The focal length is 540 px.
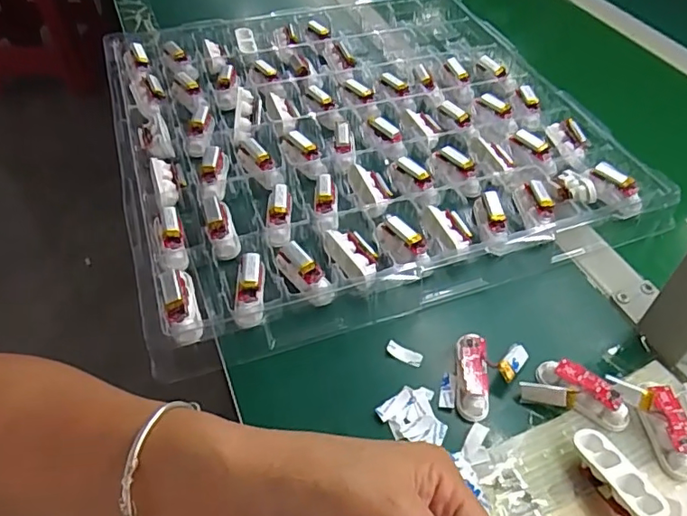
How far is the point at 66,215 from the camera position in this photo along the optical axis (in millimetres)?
1571

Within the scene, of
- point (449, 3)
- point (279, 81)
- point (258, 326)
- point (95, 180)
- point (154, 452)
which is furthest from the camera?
point (95, 180)

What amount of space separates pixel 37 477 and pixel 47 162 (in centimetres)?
158.5

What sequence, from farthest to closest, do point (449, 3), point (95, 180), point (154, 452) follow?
point (95, 180) → point (449, 3) → point (154, 452)

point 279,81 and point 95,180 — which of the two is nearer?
point 279,81

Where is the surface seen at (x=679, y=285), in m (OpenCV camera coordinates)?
(0.230, 0.018, 0.365)

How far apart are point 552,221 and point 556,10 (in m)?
1.02

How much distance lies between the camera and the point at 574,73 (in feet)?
4.70

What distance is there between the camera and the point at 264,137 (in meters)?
0.54

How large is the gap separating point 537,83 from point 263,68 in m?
0.32

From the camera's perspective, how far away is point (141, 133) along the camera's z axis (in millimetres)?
542

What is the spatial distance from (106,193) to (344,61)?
1173mm

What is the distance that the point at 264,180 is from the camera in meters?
0.50

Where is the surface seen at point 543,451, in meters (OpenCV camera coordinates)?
(0.130, 0.125, 0.353)

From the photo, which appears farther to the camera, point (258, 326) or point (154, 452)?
point (258, 326)

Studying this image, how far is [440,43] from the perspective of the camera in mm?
691

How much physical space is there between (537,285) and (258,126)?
0.994 ft

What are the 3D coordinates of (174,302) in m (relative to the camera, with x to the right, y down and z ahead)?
(-0.120, 0.031, 0.387)

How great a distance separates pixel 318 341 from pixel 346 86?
31.9 centimetres

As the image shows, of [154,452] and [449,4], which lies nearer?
[154,452]

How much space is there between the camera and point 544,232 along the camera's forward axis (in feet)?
1.44

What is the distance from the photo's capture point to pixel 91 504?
0.869 feet

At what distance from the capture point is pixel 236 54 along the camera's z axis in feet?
2.03
